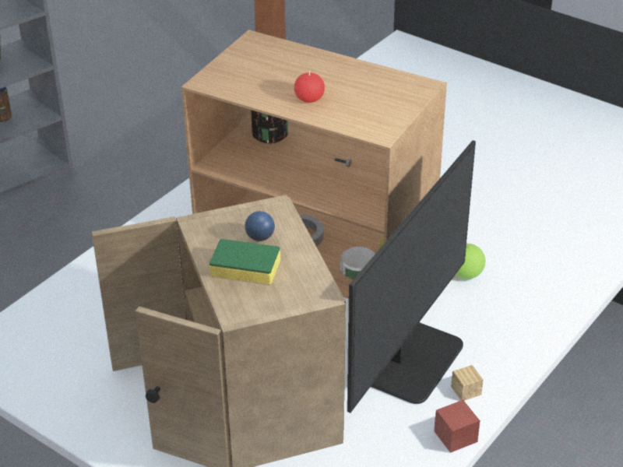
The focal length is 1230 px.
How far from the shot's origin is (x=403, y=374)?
2.530 meters

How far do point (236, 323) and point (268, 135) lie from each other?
0.773 meters

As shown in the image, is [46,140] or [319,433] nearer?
[319,433]

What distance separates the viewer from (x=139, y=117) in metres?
4.535

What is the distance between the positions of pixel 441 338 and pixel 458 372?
14.6 cm

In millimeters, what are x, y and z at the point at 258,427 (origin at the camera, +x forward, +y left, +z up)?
(2290, 98, -363)

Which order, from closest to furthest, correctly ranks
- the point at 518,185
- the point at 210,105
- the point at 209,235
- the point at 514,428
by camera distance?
the point at 209,235
the point at 210,105
the point at 518,185
the point at 514,428

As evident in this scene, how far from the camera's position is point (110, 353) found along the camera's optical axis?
2527mm

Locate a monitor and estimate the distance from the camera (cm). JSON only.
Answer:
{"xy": [408, 293], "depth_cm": 242.7}

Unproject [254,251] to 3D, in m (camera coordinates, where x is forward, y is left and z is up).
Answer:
(2.240, 0.105, -0.032)

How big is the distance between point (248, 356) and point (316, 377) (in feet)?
0.512

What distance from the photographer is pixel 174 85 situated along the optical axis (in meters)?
4.710

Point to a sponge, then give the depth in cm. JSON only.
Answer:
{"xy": [244, 261], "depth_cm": 221.7}

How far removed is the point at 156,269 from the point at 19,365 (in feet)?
1.306

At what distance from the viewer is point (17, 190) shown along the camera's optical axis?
4.182 m

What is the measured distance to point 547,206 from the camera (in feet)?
9.819

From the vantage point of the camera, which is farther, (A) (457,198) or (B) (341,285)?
(B) (341,285)

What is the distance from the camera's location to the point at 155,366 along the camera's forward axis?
7.324 ft

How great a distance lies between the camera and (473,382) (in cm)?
246.1
